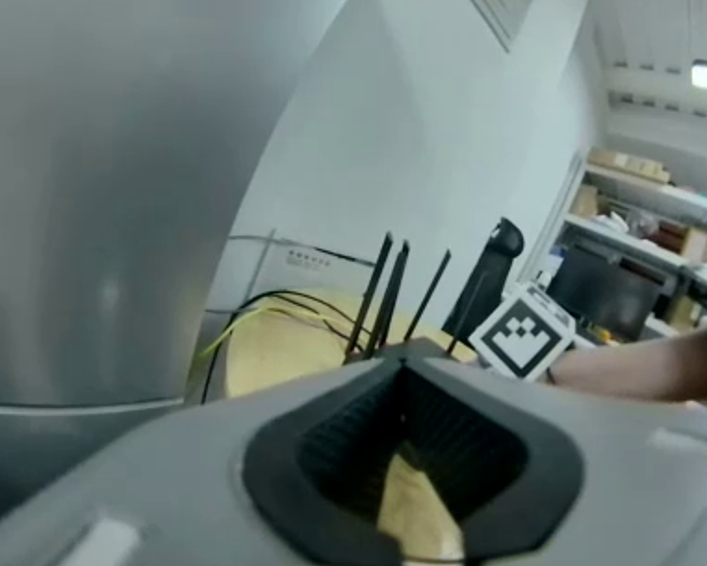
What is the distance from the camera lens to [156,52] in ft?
0.401

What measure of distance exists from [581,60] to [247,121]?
2.263 metres

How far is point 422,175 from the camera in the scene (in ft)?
2.266

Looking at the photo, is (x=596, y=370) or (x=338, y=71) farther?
(x=338, y=71)

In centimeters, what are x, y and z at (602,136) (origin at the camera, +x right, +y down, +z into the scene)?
(222.8, -121.7, 170.3)

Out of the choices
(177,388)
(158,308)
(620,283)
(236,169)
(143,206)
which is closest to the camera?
(143,206)

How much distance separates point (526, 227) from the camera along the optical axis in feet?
5.141

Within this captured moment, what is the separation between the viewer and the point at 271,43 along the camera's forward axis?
0.160 m

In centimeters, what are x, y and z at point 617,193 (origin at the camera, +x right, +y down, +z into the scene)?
(204.7, -59.9, 155.6)

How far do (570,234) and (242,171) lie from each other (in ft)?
7.854

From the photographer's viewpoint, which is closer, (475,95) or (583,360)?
(583,360)

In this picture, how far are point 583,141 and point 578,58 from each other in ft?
2.192

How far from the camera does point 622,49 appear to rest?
1.080 meters

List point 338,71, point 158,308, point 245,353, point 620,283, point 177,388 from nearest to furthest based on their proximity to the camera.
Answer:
point 158,308 → point 177,388 → point 245,353 → point 338,71 → point 620,283

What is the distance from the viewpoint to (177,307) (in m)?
0.240

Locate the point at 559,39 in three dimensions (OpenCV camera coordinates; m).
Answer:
(0.795, -0.911, 0.647)

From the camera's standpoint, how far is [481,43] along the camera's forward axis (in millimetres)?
545

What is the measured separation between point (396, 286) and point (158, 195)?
0.775ft

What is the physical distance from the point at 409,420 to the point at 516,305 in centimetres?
16.4

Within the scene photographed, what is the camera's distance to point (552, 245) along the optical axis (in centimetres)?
171.1

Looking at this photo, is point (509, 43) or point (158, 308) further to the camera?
point (509, 43)

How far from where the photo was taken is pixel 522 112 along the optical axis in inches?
29.36

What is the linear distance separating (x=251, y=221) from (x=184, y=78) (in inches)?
16.64
